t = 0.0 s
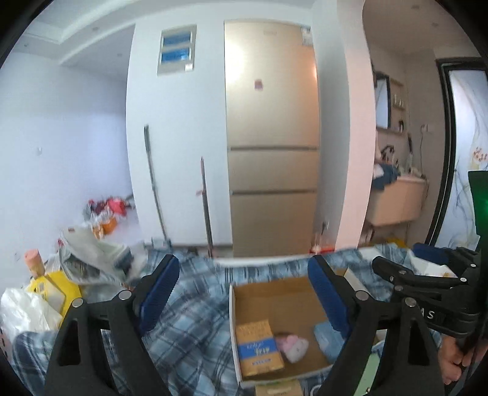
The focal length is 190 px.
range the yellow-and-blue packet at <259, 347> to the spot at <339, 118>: 1385 mm.
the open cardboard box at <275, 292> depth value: 324 mm.
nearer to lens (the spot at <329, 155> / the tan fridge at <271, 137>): The tan fridge at <271, 137>.
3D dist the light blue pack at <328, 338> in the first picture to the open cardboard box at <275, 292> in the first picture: 140 mm.
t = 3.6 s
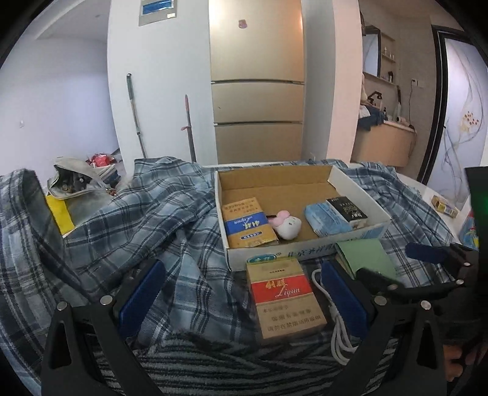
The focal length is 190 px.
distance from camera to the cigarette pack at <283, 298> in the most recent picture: 149 mm.
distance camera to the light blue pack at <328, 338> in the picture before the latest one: 205 mm.
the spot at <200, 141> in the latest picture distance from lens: 1506 mm.
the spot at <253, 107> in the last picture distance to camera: 934 mm.
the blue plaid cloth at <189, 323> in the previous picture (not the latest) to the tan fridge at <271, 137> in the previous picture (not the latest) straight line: 919 mm.
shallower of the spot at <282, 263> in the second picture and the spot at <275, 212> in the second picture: The spot at <282, 263> in the second picture.
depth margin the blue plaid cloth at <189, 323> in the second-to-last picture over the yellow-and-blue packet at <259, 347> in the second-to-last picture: 42 mm.
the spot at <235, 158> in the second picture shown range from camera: 1102 mm.
